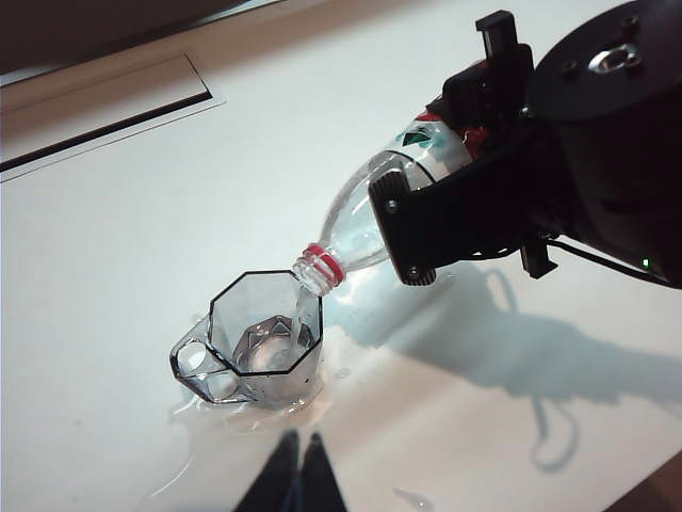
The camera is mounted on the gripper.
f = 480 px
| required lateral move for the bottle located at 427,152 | right |
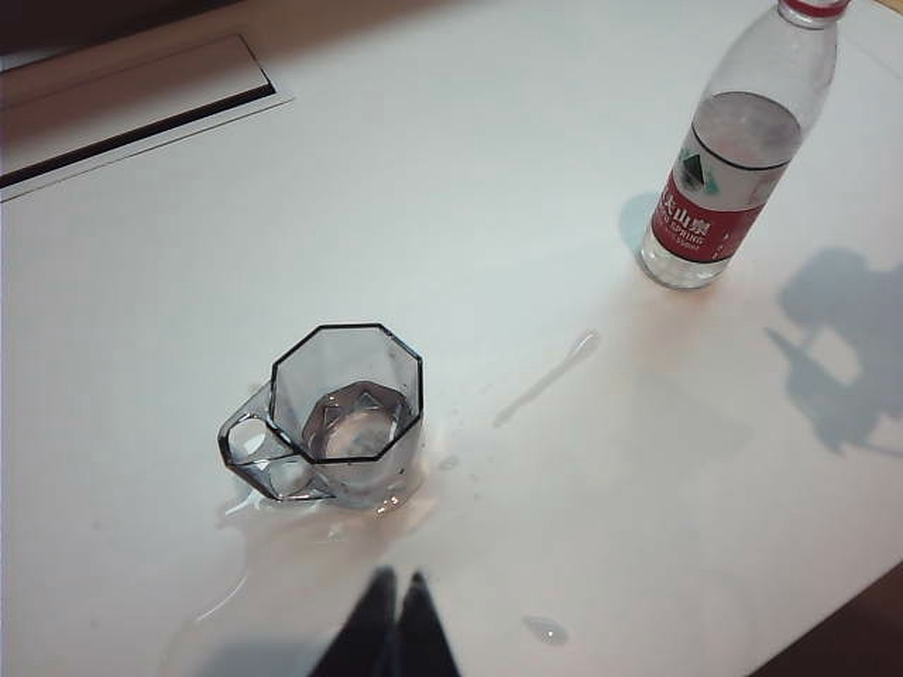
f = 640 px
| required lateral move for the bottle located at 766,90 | right |
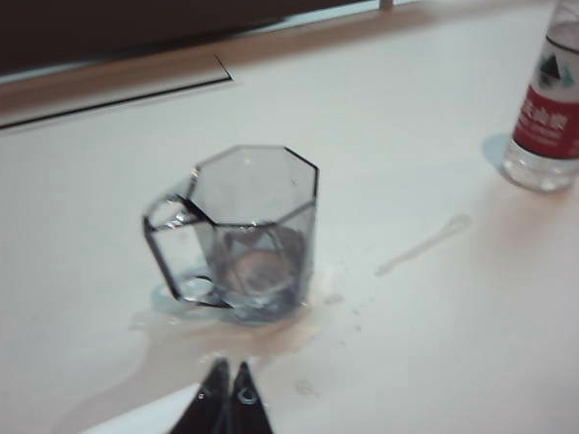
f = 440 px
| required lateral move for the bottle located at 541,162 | right |
